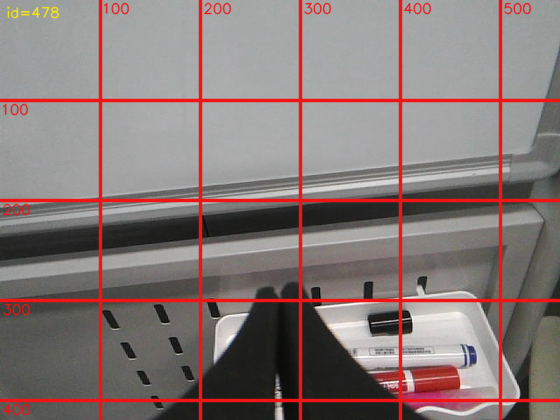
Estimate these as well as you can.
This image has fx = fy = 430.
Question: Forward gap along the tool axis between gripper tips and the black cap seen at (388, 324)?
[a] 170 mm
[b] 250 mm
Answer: [a]

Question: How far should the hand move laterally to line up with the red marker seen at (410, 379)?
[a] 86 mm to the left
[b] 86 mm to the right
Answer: [b]

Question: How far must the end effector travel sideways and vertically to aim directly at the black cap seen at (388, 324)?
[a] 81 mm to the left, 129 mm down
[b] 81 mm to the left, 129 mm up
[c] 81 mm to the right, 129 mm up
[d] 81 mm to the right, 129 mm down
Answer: [d]

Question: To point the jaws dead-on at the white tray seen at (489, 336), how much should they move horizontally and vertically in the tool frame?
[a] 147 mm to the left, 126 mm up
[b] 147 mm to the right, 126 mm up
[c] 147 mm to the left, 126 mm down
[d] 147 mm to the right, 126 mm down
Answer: [d]

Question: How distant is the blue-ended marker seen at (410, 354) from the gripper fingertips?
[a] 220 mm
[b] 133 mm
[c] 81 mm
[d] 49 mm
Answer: [a]

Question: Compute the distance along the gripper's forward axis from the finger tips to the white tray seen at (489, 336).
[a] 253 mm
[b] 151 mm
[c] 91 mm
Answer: [b]

